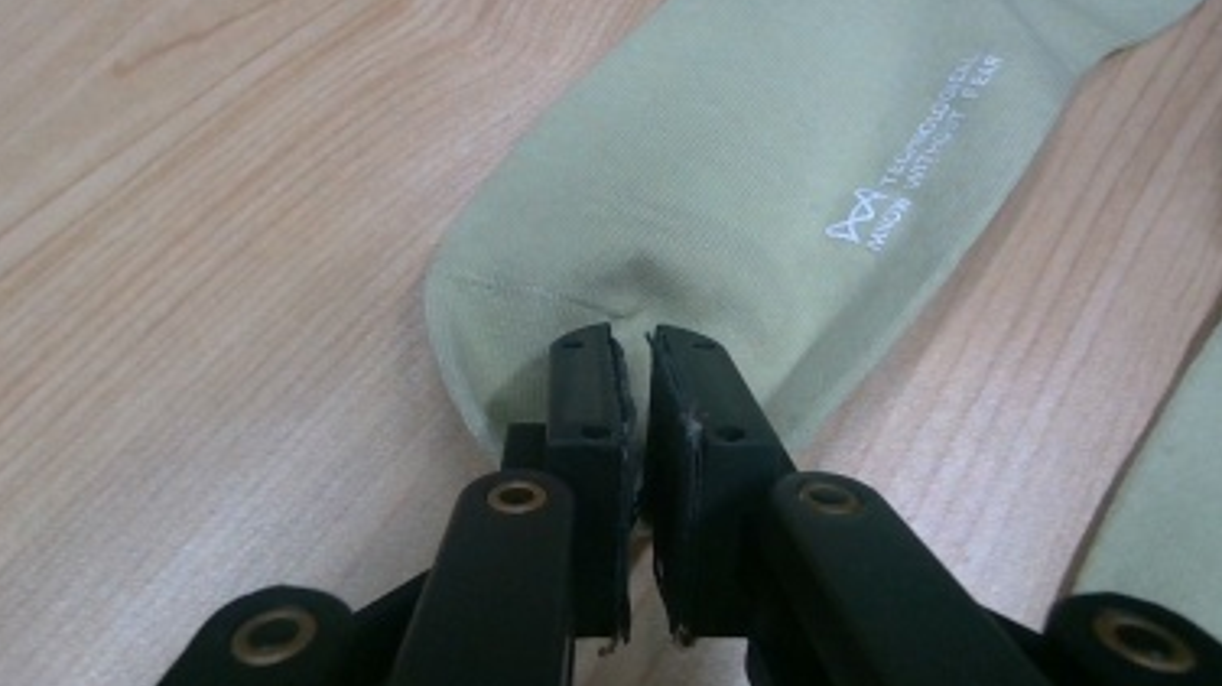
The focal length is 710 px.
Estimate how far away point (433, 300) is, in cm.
10.8
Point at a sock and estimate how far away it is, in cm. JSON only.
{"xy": [749, 193], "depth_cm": 11.0}
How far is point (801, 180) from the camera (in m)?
0.11
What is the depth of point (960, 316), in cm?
12.2
